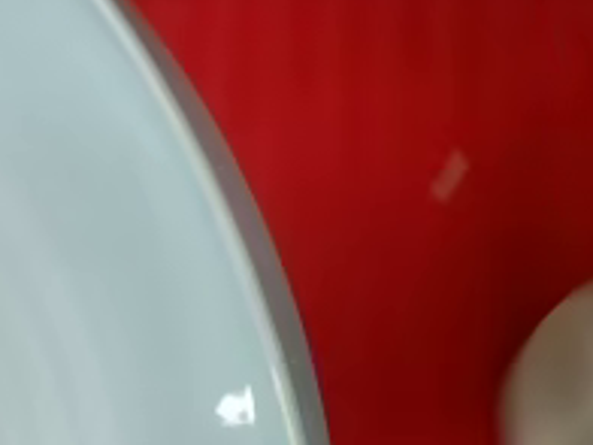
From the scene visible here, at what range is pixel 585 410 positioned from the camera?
0.268m

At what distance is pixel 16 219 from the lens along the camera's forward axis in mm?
121

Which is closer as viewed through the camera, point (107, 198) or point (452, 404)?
point (107, 198)

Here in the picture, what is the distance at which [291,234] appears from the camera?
0.306 meters

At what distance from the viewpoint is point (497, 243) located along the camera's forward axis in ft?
0.955

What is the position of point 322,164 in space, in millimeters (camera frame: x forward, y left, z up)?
(310, -8, 18)

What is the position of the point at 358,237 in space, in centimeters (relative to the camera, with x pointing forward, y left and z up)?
(30.1, -1.9, -0.5)

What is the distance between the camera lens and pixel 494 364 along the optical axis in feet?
0.925

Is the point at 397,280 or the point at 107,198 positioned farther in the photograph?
the point at 397,280

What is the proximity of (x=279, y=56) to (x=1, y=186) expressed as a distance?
21.0 cm

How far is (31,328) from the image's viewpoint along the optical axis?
0.398 ft

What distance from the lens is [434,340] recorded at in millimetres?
288

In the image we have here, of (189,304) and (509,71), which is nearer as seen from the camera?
(189,304)

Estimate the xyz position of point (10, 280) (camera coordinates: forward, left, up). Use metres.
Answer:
(0.122, 0.035, -0.007)

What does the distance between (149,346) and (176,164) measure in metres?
0.021

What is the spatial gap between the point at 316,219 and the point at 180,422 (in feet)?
0.643

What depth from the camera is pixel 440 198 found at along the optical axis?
0.299 metres

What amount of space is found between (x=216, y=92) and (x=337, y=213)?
5.9cm

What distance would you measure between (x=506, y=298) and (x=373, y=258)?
41 mm

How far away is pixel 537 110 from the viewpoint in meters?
0.300

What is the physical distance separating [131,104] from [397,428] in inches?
7.61
